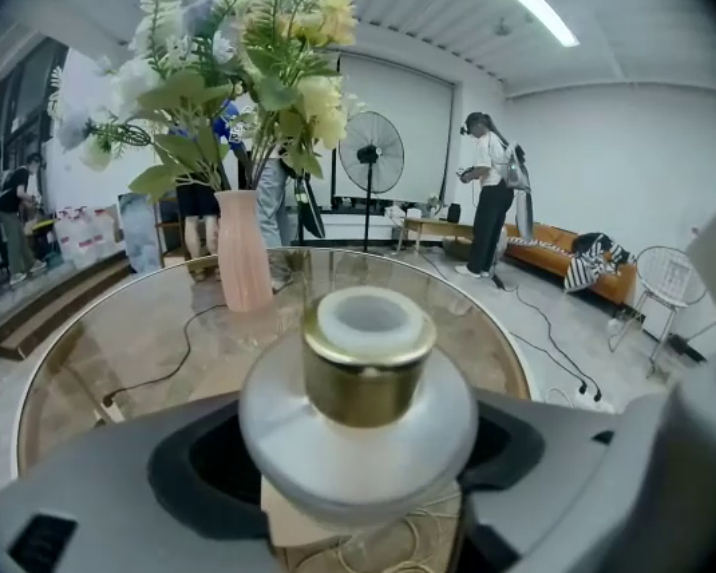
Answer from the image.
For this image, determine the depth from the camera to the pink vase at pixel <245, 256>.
19.1 centimeters
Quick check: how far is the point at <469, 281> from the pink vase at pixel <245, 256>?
182.1 centimeters
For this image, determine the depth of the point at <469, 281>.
165.1 centimeters
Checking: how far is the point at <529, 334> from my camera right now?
97.0 centimeters
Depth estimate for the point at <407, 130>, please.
230.2 centimeters
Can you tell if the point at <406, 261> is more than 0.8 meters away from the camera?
Yes
